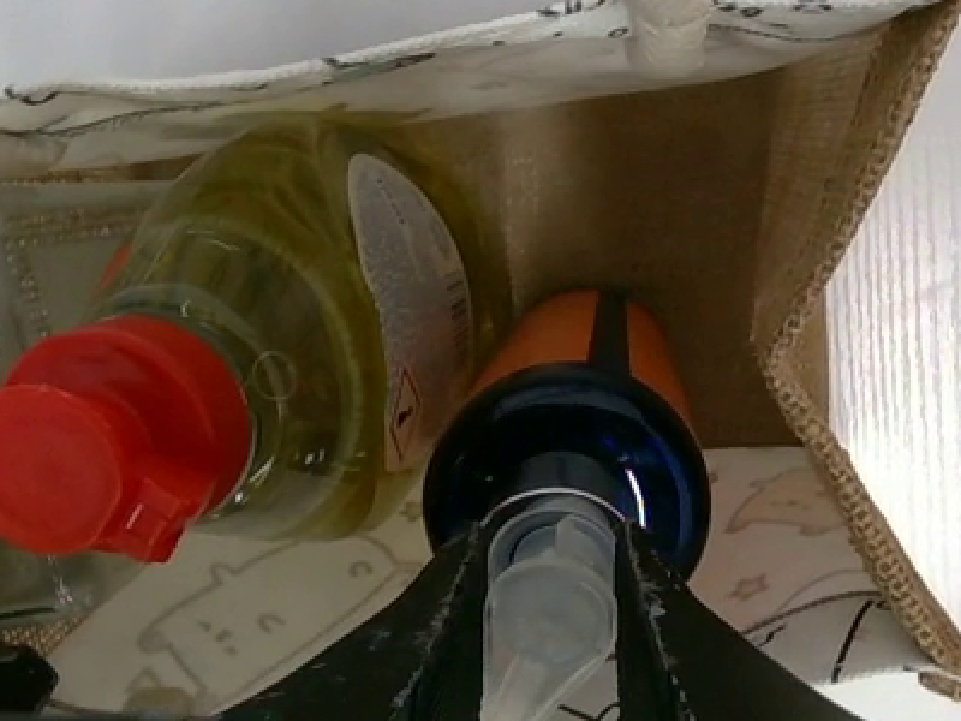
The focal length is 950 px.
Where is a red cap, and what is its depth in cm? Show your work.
Position in the image: (118, 433)
Opposite edges: (14, 544), (202, 342)
Span in pixels = sqrt((202 - 14)^2 + (544 - 342)^2) = 276 px
Physical span ≈ 3.3 cm
Distance from the camera = focal length * physical span / span in pixels = 950 * 3.3 / 276 = 11.4 cm
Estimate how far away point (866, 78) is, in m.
0.165
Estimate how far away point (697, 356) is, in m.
0.303
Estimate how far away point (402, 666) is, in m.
0.089
